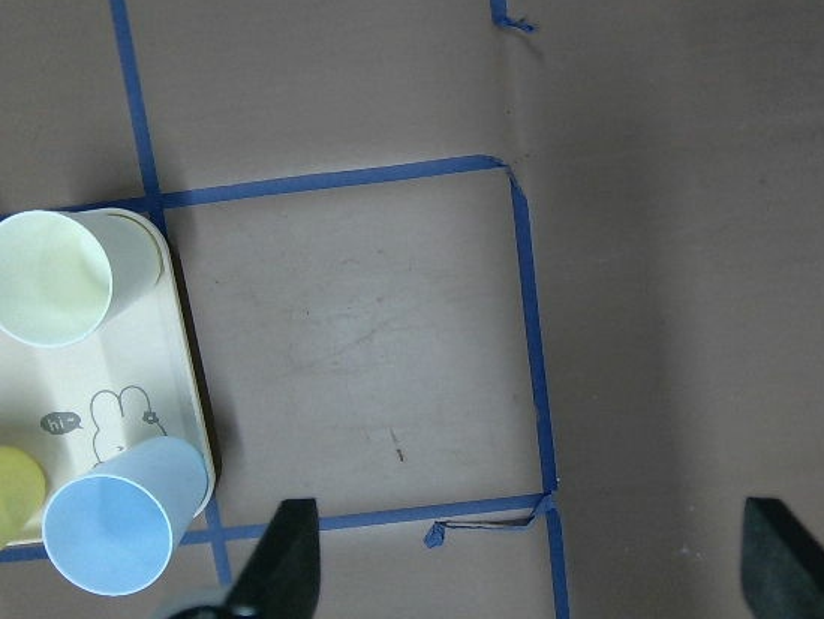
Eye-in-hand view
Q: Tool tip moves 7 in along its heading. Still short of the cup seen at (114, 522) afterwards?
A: Yes.
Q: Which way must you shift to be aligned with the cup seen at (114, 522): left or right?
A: Left.
